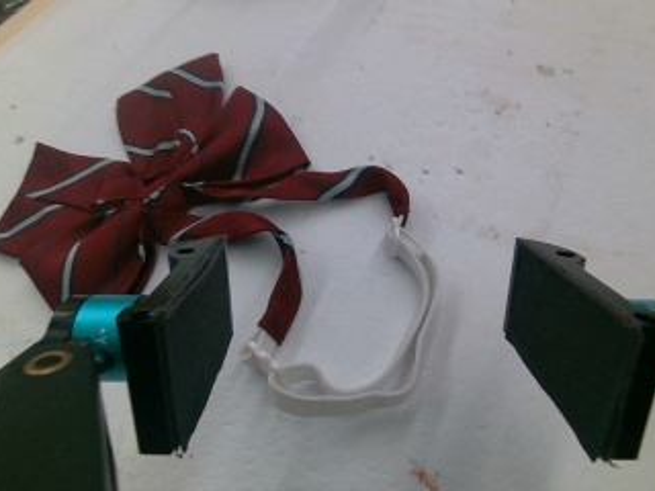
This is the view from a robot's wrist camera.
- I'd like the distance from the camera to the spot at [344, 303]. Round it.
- 17 cm
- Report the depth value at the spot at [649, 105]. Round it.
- 19 cm
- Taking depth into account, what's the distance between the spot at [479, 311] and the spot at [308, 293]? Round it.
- 6 cm
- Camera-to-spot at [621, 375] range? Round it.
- 7 cm
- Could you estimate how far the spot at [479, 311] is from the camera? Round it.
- 16 cm
